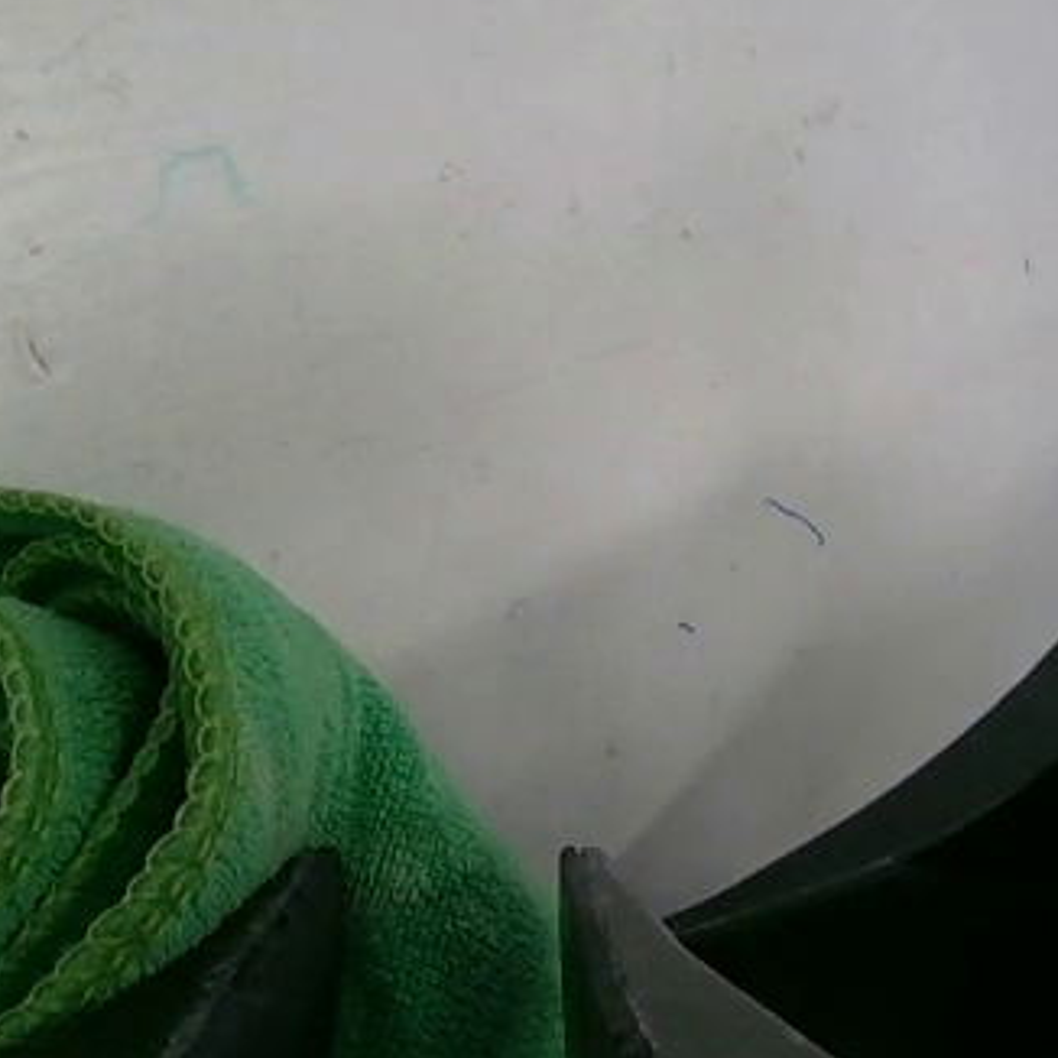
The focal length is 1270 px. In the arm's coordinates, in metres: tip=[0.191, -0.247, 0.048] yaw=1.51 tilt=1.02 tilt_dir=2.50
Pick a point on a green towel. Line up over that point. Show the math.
Green towel: pixel (30, 754)
Spot straight below the gripper: (447, 868)
Error right in the image ≈ -0.049 m
Error up in the image ≈ 0.017 m
Image right, in the arm's axes = (cos(yaw), sin(yaw)) = (cos(1.51), sin(1.51)) = (0.061, 0.998)
Image up, in the arm's axes = (-sin(yaw), cos(yaw)) = (-0.998, 0.061)
Move = error right · image right + error up · image up = -0.049 · (0.061, 0.998) + 0.017 · (-0.998, 0.061) = (-0.020, -0.048) m
Goal = tip + move = (0.191, -0.247) + (-0.020, -0.048) = (0.171, -0.295) m
Distance to move = √((-0.020)² + (-0.048)²) = 0.052 m
Lined up to begin with (within 0.02 m)? 0.052 ≥ 0.02, so no
